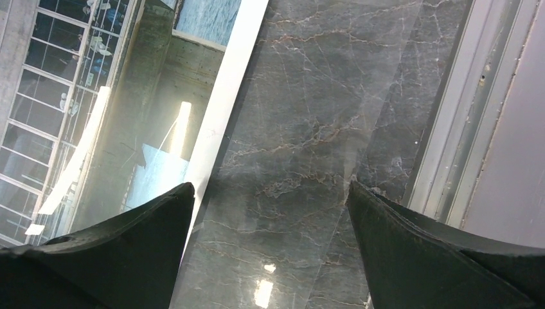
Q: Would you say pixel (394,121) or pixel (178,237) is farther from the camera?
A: Given pixel (394,121) and pixel (178,237), the farther one from the lens is pixel (394,121).
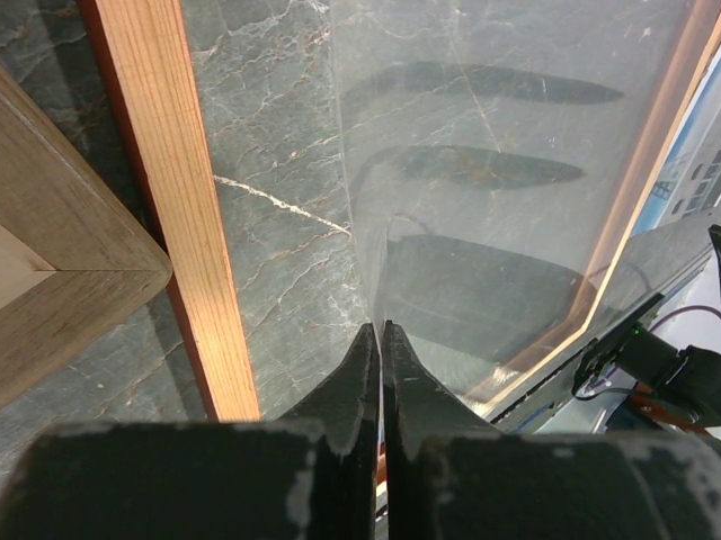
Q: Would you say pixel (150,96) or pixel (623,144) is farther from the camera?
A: Given pixel (150,96) and pixel (623,144), the farther one from the lens is pixel (623,144).
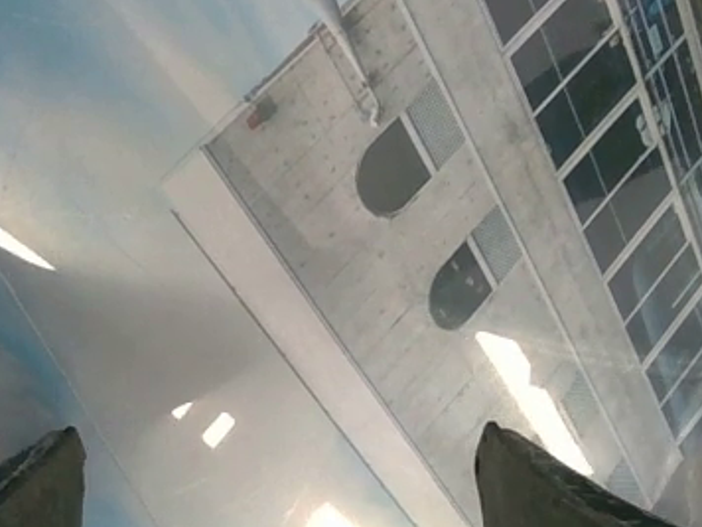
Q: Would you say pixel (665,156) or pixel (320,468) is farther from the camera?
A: Given pixel (665,156) and pixel (320,468), the farther one from the lens is pixel (665,156).
